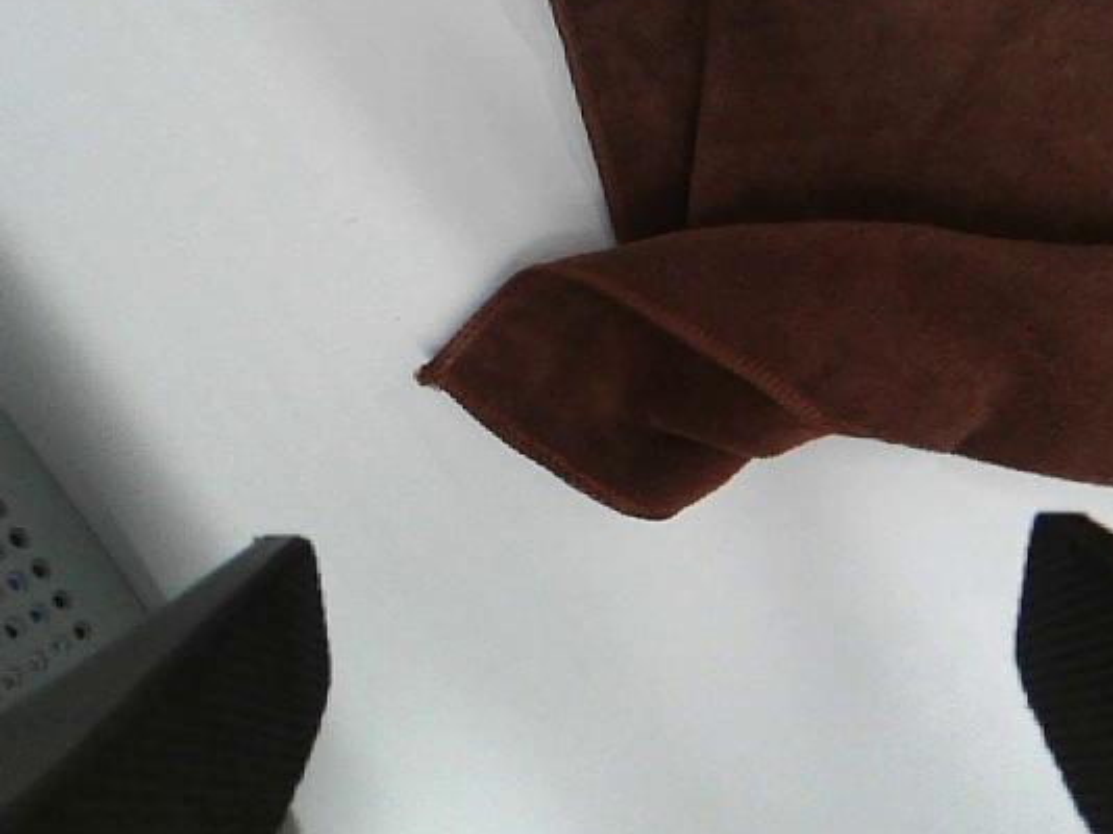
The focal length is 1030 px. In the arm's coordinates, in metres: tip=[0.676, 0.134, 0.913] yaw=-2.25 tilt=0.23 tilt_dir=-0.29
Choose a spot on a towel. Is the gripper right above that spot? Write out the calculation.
Towel: pixel (686, 393)
Where the gripper would land: (703, 359)
Error right in the picture ≈ -0.005 m
Error up in the picture ≈ -0.012 m
Picture right, in the arm's axes = (cos(yaw), sin(yaw)) = (cos(-2.25), sin(-2.25)) = (-0.628, -0.778)
Picture up, in the arm's axes = (-sin(yaw), cos(yaw)) = (0.778, -0.628)
Move = error right × picture right + error up × picture up = -0.005 × (-0.628, -0.778) + (-0.012) × (0.778, -0.628) = (-0.006, 0.011) m
Target = tip + move = (0.676, 0.134) + (-0.006, 0.011) = (0.670, 0.145) m
Distance to move = √((-0.006)² + 0.011²) = 0.013 m
Lined up (within 0.02 m)? 0.013 < 0.02, so yes
